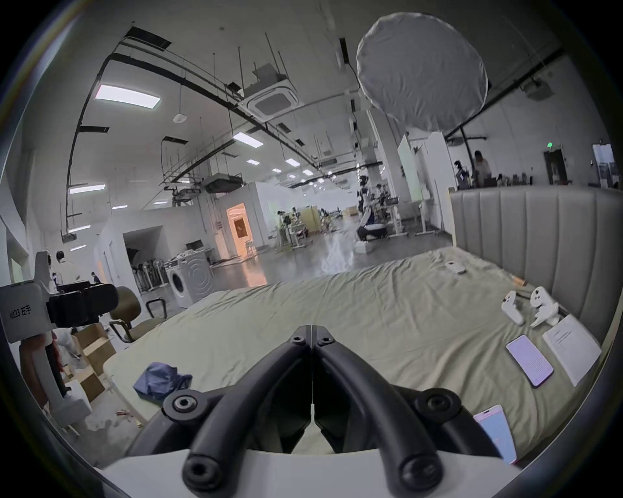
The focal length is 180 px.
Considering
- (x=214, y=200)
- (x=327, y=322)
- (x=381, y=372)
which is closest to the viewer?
(x=381, y=372)

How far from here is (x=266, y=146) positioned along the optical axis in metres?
6.875

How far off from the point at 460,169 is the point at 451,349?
5578 millimetres

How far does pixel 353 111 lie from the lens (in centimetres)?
575.7

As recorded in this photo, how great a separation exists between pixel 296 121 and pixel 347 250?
19.963ft

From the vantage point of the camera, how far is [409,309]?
58.4 cm

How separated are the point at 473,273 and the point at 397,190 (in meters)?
5.427

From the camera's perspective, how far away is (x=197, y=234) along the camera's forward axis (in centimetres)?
725.0

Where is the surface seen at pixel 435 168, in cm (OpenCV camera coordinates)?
(219.4, -143.0, 258.9)

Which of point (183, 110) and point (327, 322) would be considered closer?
point (327, 322)

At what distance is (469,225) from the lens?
75.9 cm

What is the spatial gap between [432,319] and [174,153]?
8868 mm

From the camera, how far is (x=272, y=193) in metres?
7.945

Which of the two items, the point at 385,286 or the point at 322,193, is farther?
the point at 322,193

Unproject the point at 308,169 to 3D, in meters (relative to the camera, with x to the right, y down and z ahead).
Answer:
(-0.131, -3.545, 7.685)

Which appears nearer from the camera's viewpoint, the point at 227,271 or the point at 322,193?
the point at 227,271

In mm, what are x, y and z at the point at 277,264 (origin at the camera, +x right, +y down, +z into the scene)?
(-835, 383, 4493)

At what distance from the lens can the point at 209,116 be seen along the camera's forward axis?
14.517 ft

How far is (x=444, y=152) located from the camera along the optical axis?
6.509 ft

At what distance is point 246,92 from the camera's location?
2.438 metres

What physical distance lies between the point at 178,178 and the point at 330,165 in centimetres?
624.0

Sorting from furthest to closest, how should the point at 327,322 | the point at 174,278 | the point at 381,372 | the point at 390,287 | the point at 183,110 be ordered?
the point at 183,110
the point at 174,278
the point at 390,287
the point at 327,322
the point at 381,372

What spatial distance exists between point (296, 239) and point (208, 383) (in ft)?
18.720
